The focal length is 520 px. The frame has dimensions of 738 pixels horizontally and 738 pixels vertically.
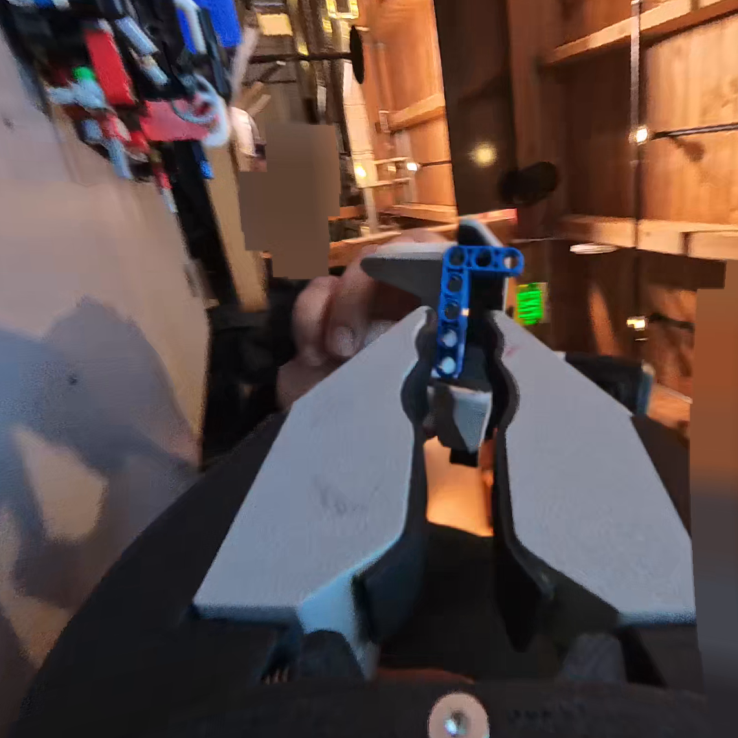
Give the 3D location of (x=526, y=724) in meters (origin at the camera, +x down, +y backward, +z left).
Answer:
(0.034, -0.048, -0.016)

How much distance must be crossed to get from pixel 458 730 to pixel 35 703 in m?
0.045

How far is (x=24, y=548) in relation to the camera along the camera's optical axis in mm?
114

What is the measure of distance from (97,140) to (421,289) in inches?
6.40

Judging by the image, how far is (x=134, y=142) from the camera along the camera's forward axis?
0.924 feet

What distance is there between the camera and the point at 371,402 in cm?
9.9

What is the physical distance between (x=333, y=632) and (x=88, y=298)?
17.2 centimetres

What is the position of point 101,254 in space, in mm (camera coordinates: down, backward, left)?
(-47, -236, 104)

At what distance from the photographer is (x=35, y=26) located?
18.7cm

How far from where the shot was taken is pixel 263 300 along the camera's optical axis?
23.50 inches

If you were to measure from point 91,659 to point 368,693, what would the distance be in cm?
3.3

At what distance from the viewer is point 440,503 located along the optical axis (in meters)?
0.954

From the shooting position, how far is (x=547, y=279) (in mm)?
4606

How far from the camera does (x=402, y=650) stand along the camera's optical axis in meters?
0.270

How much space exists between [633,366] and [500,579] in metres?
0.221

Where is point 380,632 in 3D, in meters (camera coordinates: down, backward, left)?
(0.038, -0.076, -0.003)

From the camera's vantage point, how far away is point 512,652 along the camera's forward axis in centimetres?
27.1
